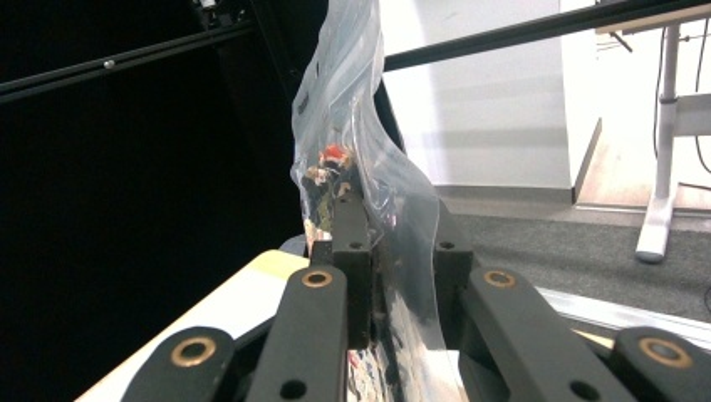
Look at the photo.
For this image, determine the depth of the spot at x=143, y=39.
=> 103.5 centimetres
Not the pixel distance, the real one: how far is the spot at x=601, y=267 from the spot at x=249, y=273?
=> 114.1 centimetres
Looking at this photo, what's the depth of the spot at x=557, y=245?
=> 130.1 centimetres
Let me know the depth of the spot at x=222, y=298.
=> 50.2 centimetres
